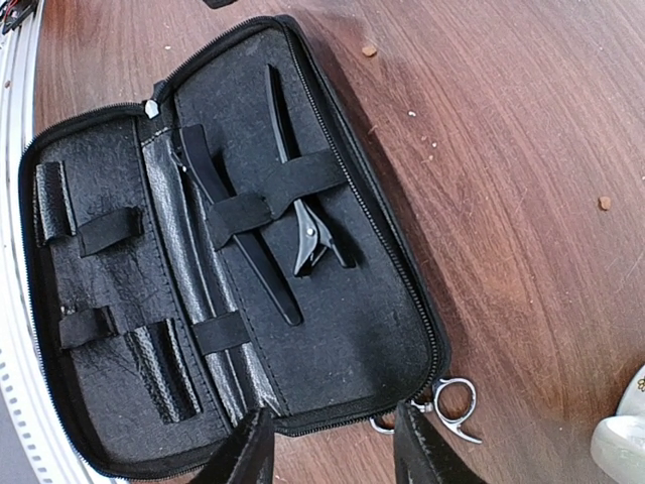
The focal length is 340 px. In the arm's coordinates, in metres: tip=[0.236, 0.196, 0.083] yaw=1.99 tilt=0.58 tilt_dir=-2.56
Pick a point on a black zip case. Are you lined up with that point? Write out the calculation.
Black zip case: pixel (223, 267)
Where the gripper would land: (345, 379)
Gap right in the picture ≈ -0.061 m
Gap up in the picture ≈ 0.053 m
Picture right, in the arm's axes = (cos(yaw), sin(yaw)) = (cos(1.99), sin(1.99)) = (-0.407, 0.913)
Picture up, in the arm's axes = (-sin(yaw), cos(yaw)) = (-0.913, -0.407)
Move = gap right * picture right + gap up * picture up = -0.061 * (-0.407, 0.913) + 0.053 * (-0.913, -0.407) = (-0.024, -0.077) m
Target = tip + move = (0.236, 0.196) + (-0.024, -0.077) = (0.212, 0.119) m
Distance to move = sqrt((-0.024)^2 + (-0.077)^2) = 0.081 m
Lined up (within 0.02 m)? 0.081 >= 0.02, so no
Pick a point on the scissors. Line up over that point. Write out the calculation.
Scissors: pixel (454, 424)
Where the gripper would land: (345, 379)
Gap right in the picture ≈ 0.057 m
Gap up in the picture ≈ -0.033 m
Picture right, in the arm's axes = (cos(yaw), sin(yaw)) = (cos(1.99), sin(1.99)) = (-0.407, 0.913)
Picture up, in the arm's axes = (-sin(yaw), cos(yaw)) = (-0.913, -0.407)
Move = gap right * picture right + gap up * picture up = 0.057 * (-0.407, 0.913) + (-0.033) * (-0.913, -0.407) = (0.007, 0.065) m
Target = tip + move = (0.236, 0.196) + (0.007, 0.065) = (0.243, 0.261) m
Distance to move = sqrt(0.007^2 + 0.065^2) = 0.065 m
Lined up before the move (within 0.02 m)? 0.065 >= 0.02, so no
